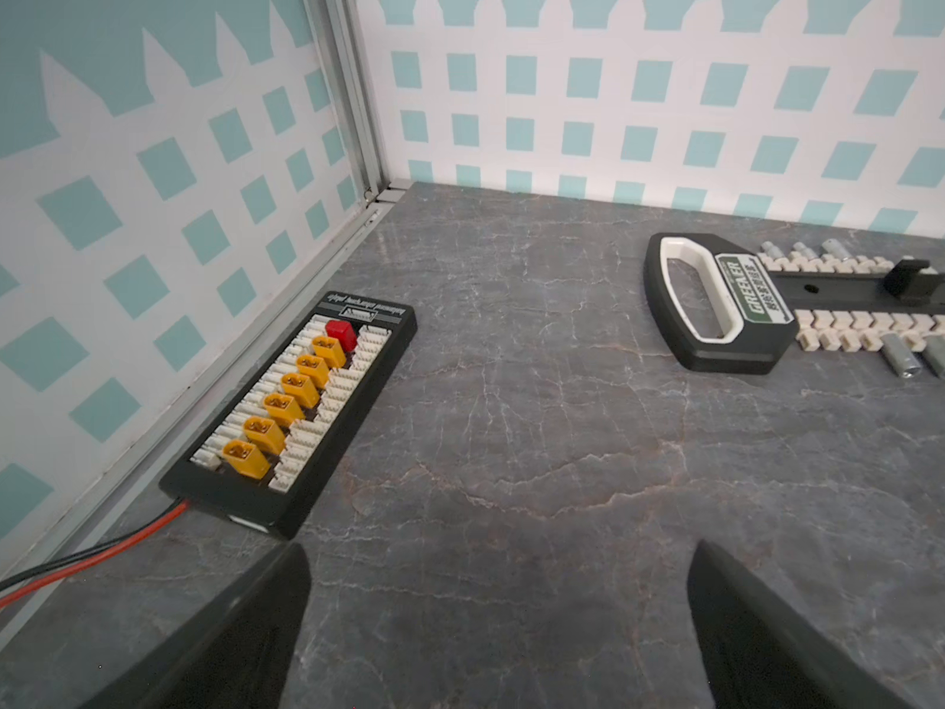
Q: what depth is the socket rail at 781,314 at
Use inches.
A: Approximately 10.1 in.
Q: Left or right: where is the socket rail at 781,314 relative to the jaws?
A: Right.
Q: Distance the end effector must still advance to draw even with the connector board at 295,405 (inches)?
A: Approximately 4.4 in.
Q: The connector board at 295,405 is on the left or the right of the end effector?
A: Left.
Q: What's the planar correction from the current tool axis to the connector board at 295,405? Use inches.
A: 4.1 in left, then 1.3 in down.
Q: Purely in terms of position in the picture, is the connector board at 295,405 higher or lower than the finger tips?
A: Higher.
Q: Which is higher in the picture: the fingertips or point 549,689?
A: The fingertips.
